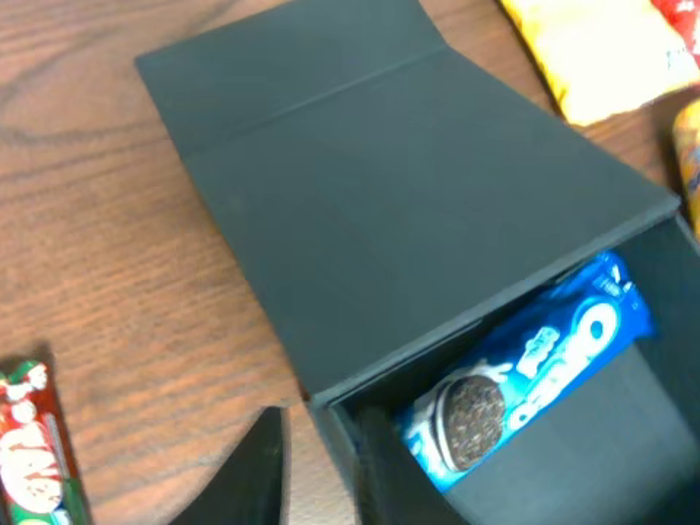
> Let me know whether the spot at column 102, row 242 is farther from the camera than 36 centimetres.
No
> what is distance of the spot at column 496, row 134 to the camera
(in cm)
Maybe 27.9 centimetres.
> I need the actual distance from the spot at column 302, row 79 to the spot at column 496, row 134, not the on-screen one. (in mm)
Estimated: 131 millimetres.
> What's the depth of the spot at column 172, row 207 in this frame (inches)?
Roughly 11.0 inches.
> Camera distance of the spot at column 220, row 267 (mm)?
Approximately 277 millimetres.
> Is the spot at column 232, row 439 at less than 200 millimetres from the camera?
No
